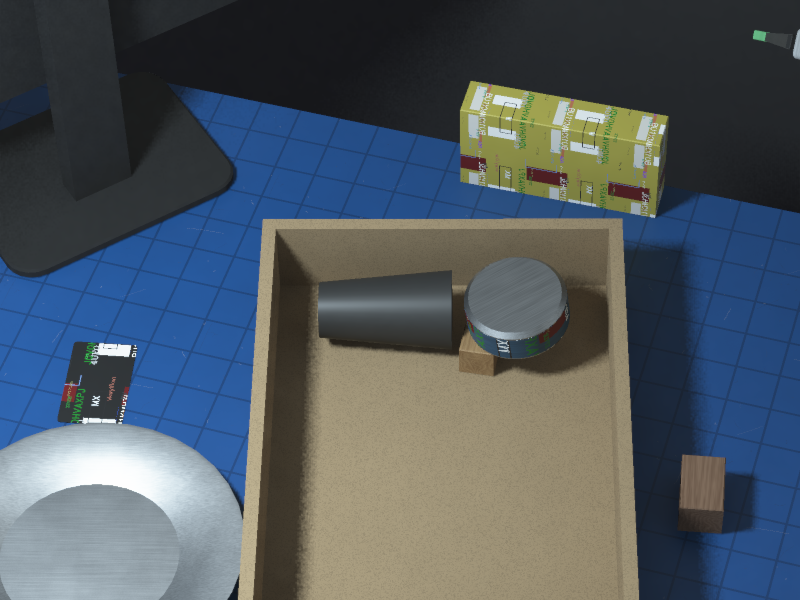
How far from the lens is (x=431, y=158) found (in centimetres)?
254.5

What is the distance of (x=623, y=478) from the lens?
2.22 m

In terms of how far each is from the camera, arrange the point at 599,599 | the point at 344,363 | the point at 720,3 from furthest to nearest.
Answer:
the point at 720,3 > the point at 344,363 > the point at 599,599

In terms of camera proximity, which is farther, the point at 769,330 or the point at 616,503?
the point at 769,330

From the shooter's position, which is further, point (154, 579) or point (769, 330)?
point (769, 330)

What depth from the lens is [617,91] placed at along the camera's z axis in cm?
294.8

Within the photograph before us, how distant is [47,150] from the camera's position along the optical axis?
2.55m

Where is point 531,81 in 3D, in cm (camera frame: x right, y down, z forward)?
(13.6, -22.6, 297.5)

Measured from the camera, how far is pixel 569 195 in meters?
2.50

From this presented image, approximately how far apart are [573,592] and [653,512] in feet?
0.34

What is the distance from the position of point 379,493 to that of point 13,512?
0.961 ft

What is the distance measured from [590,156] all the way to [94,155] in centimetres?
42.7

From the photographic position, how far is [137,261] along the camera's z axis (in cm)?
247.3

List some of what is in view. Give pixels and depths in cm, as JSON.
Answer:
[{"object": "cup", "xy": [389, 309], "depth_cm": 235.5}, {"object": "box", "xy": [563, 148], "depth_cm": 245.8}]

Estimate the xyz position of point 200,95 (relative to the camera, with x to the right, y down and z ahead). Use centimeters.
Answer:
(-18.1, -18.5, 260.1)

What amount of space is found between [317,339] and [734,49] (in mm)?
664

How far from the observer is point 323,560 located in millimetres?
2260

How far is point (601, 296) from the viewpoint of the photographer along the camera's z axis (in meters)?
2.43
